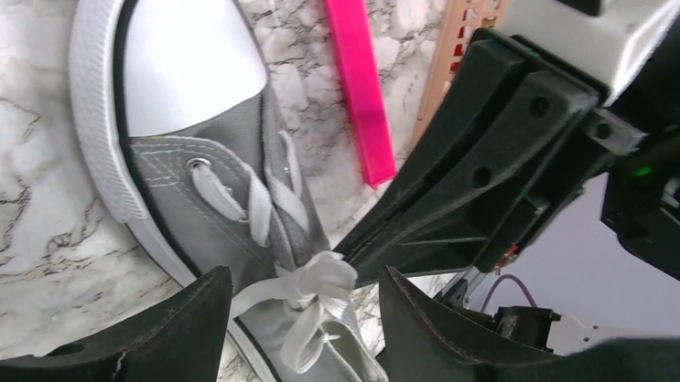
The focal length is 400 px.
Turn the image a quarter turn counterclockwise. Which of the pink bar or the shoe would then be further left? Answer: the pink bar
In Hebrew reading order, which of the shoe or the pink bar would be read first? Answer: the pink bar
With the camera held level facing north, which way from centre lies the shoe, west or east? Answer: west
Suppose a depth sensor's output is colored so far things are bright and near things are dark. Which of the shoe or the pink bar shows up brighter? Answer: the pink bar
